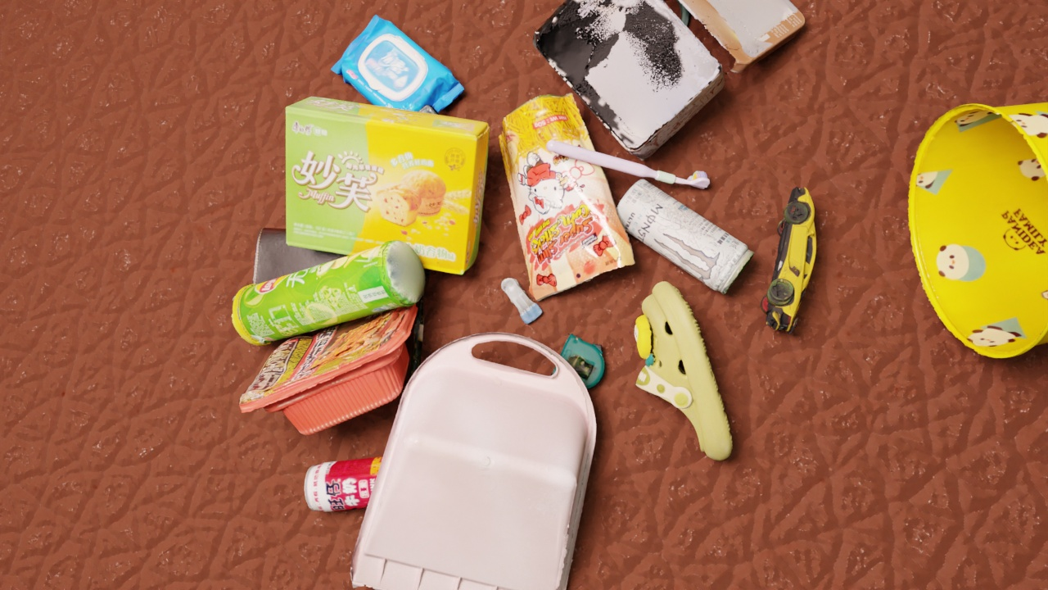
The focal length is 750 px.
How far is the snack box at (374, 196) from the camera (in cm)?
82.2
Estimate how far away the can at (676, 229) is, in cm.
80.8
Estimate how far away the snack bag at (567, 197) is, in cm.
83.3
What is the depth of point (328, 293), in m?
0.78
